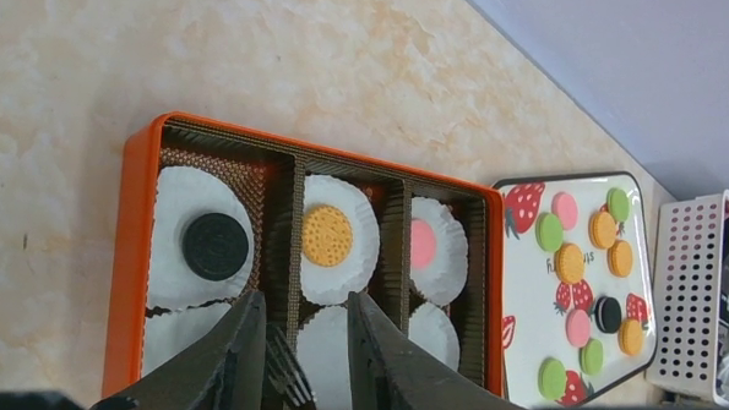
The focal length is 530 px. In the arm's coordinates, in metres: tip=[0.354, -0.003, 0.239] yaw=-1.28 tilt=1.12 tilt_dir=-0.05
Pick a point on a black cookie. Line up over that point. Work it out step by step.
Black cookie: at (213, 247)
Spot straight below the gripper: (101, 306)
Error right in the image: about 0.068 m
Error up in the image: about 0.040 m
Image right, in the arm's axes = (cos(yaw), sin(yaw)) = (cos(-1.28), sin(-1.28)) = (0.287, -0.958)
Image up, in the arm's axes = (-sin(yaw), cos(yaw)) = (0.958, 0.287)
Move = error right * image right + error up * image up = 0.068 * (0.287, -0.958) + 0.040 * (0.958, 0.287) = (0.058, -0.054) m
Goal = tip + move = (0.354, -0.003) + (0.058, -0.054) = (0.412, -0.057) m
Distance to move = sqrt(0.058^2 + (-0.054)^2) = 0.079 m
Lined up before moving (within 0.02 m)? 0.079 >= 0.02, so no
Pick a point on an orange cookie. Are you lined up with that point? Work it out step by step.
Orange cookie: at (326, 235)
Spot straight below the gripper: (101, 306)
Error right in the image: about 0.162 m
Error up in the image: about 0.057 m
Image right, in the arm's axes = (cos(yaw), sin(yaw)) = (cos(-1.28), sin(-1.28)) = (0.287, -0.958)
Image up, in the arm's axes = (-sin(yaw), cos(yaw)) = (0.958, 0.287)
Move = error right * image right + error up * image up = 0.162 * (0.287, -0.958) + 0.057 * (0.958, 0.287) = (0.101, -0.139) m
Goal = tip + move = (0.354, -0.003) + (0.101, -0.139) = (0.455, -0.142) m
Distance to move = sqrt(0.101^2 + (-0.139)^2) = 0.172 m
Lined up (within 0.02 m)? 0.172 >= 0.02, so no
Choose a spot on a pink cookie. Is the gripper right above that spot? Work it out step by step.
Pink cookie: at (423, 242)
Spot straight below the gripper: (101, 306)
Error right in the image: about 0.272 m
Error up in the image: about 0.059 m
Image right, in the arm's axes = (cos(yaw), sin(yaw)) = (cos(-1.28), sin(-1.28)) = (0.287, -0.958)
Image up, in the arm's axes = (-sin(yaw), cos(yaw)) = (0.958, 0.287)
Move = error right * image right + error up * image up = 0.272 * (0.287, -0.958) + 0.059 * (0.958, 0.287) = (0.135, -0.244) m
Goal = tip + move = (0.354, -0.003) + (0.135, -0.244) = (0.489, -0.247) m
Distance to move = sqrt(0.135^2 + (-0.244)^2) = 0.279 m
Lined up (within 0.02 m)? 0.279 >= 0.02, so no
